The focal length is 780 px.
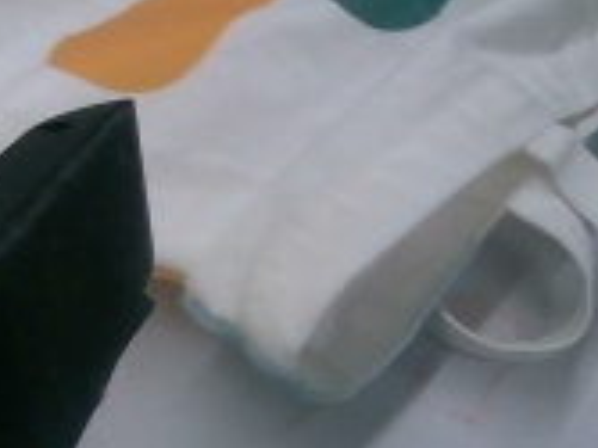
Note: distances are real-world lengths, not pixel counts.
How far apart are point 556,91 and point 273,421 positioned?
0.15 meters

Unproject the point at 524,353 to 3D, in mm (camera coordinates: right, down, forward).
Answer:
(72, 41, 242)

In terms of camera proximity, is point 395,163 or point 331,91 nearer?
point 395,163

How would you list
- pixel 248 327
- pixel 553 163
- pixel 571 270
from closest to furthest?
pixel 248 327 < pixel 553 163 < pixel 571 270

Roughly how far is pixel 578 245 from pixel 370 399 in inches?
3.16

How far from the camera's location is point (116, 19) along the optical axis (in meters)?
0.32

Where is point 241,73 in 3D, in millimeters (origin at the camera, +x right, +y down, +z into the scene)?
(-19, -53, 278)

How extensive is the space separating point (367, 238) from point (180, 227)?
69 millimetres

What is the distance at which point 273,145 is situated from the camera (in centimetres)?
27.2

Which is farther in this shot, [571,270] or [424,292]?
[571,270]

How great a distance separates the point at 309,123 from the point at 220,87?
34 millimetres

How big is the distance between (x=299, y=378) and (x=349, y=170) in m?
0.06

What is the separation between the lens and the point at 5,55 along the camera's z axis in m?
0.30

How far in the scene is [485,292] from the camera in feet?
0.88

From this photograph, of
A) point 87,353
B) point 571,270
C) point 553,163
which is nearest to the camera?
point 87,353

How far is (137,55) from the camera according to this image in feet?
0.94

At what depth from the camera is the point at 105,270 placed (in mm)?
92

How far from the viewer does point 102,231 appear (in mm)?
91

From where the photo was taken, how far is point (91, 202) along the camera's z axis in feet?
0.29

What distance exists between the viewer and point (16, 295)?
75 millimetres

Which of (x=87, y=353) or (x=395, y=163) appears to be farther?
(x=395, y=163)

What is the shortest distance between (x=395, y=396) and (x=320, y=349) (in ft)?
0.17

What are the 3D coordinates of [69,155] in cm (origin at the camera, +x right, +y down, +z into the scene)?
(-2.5, -0.7, 8.8)
